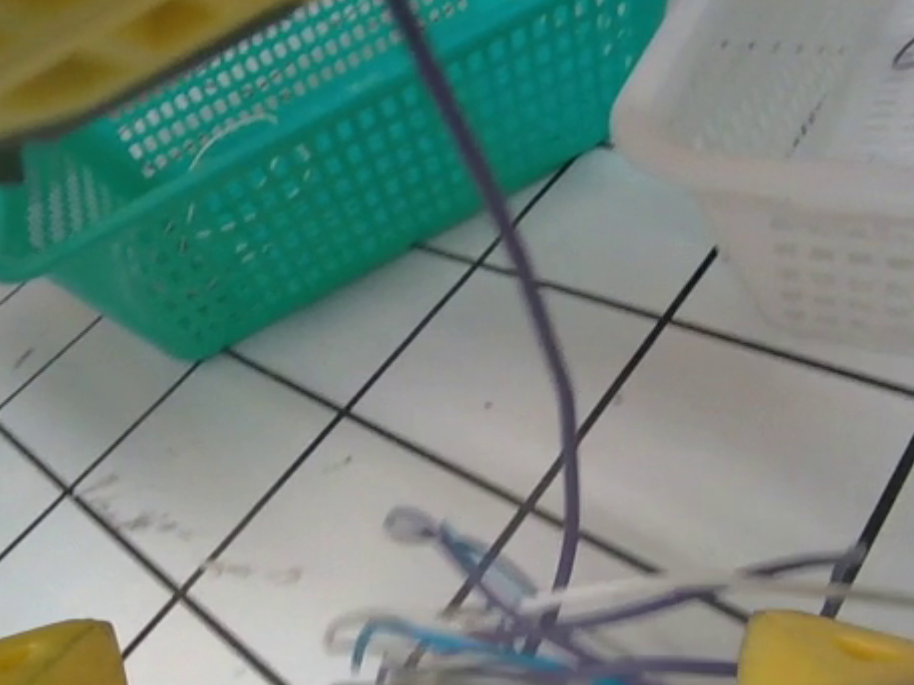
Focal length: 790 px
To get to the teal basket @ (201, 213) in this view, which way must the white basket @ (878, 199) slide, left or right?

left

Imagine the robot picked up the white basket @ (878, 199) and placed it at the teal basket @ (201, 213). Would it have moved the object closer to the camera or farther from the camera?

farther

